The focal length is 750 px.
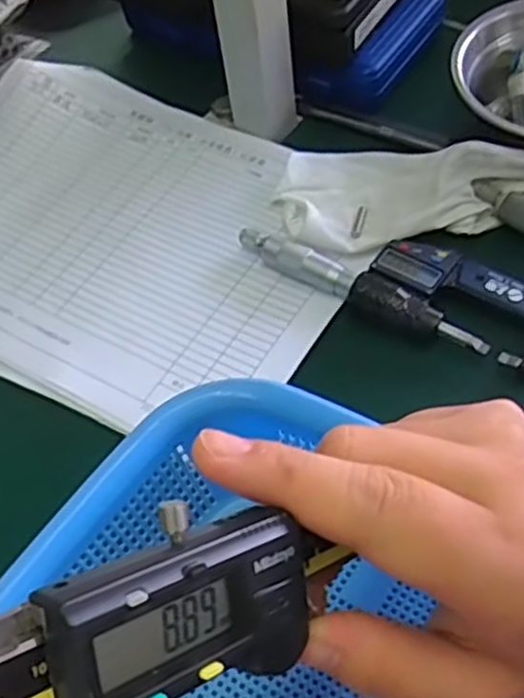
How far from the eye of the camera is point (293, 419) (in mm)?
306

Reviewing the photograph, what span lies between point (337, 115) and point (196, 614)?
0.408 meters

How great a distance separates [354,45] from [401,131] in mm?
56

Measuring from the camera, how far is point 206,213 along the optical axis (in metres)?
0.468

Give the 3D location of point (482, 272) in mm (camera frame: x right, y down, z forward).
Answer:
(119, -41, 403)

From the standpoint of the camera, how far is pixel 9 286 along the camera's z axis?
1.484ft

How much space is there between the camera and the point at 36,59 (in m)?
0.547

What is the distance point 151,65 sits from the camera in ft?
1.929

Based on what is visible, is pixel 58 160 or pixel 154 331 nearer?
pixel 154 331

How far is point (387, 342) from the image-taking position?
40.3cm

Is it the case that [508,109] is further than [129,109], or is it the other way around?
[129,109]

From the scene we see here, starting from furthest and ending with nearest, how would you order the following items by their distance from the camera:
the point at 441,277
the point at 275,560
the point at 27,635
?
the point at 441,277
the point at 275,560
the point at 27,635

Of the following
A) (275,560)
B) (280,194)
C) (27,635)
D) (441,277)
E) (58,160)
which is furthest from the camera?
(58,160)

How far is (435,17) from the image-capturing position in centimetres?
50.7

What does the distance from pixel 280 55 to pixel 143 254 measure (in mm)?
140

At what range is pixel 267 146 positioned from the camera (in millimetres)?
491

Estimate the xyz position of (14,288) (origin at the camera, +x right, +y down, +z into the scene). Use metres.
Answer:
(-0.143, -0.034, 0.452)

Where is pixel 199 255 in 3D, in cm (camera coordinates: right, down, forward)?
(-3.6, -5.4, 45.2)

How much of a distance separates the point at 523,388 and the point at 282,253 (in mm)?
149

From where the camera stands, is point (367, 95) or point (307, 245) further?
point (367, 95)

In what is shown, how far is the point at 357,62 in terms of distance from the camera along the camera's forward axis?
0.479 metres

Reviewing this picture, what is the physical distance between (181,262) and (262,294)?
0.182ft

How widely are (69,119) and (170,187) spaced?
9.3 centimetres
